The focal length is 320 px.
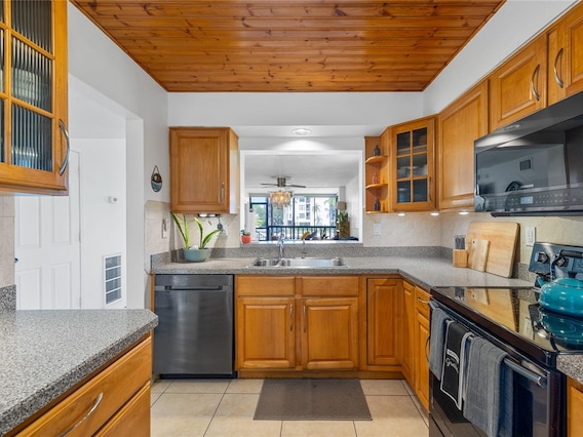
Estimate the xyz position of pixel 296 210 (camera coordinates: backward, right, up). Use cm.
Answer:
(-1138, 18, 27)

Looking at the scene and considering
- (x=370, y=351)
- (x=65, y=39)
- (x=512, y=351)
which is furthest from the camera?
(x=370, y=351)

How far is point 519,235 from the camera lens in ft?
6.35

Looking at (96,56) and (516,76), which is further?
(96,56)

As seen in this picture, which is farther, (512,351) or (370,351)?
(370,351)

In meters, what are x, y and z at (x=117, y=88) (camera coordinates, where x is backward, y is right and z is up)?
(-2.17, -1.13, 0.85)

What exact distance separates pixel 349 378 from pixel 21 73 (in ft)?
8.54

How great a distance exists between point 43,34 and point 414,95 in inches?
102

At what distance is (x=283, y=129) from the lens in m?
2.95

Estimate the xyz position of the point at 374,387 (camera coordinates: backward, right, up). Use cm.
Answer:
(-239, 62, -126)

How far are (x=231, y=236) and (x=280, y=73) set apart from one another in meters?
1.52

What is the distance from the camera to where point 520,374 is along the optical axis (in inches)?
39.0

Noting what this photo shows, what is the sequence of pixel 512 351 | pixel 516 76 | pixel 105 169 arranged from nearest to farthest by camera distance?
1. pixel 512 351
2. pixel 516 76
3. pixel 105 169

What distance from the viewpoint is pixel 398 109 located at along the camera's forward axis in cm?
284

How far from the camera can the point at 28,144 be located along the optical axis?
3.63 ft

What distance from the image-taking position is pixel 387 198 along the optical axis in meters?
2.78

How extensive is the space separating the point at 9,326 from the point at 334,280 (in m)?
1.85

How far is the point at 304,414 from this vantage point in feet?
6.84

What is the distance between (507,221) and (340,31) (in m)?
1.60

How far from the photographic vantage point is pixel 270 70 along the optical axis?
8.02 feet

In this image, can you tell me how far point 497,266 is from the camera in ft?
6.68

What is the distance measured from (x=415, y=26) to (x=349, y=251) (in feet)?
6.26

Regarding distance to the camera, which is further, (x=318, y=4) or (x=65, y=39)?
(x=318, y=4)
